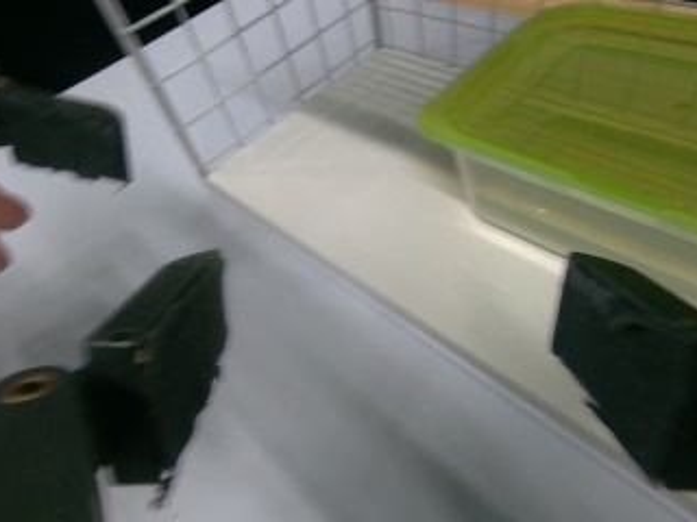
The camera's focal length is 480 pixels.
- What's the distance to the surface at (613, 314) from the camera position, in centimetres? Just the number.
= 7.8
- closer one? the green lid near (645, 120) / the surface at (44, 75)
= green lid near (645, 120)
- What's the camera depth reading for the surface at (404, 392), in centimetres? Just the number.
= 18.1
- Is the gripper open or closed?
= Open
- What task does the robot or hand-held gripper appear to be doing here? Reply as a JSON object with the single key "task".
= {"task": "picking up or placing a container on a shelf"}
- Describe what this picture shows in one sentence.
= Dark gripper jaws are in front of a white surface edged by wire mesh, where a clear plastic container with a green lid sits, and fingertips show at the left edge.
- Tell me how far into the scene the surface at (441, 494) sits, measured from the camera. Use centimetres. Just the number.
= 15.7
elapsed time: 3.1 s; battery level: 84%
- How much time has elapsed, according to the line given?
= The elapsed time is 3.1 s.
